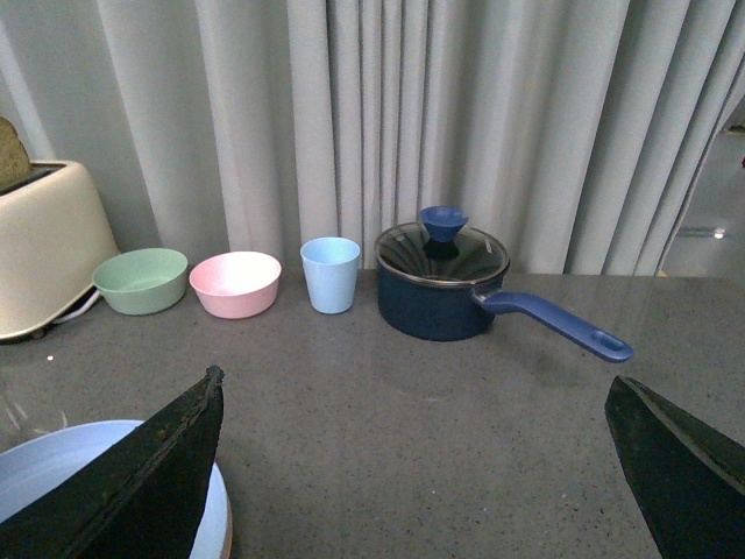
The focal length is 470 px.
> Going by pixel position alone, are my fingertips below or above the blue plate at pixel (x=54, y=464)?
above
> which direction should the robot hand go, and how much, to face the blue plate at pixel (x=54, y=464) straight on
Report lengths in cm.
27.2 centimetres left; 24.8 centimetres down
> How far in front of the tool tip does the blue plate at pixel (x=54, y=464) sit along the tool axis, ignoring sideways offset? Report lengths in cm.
17.7 centimetres
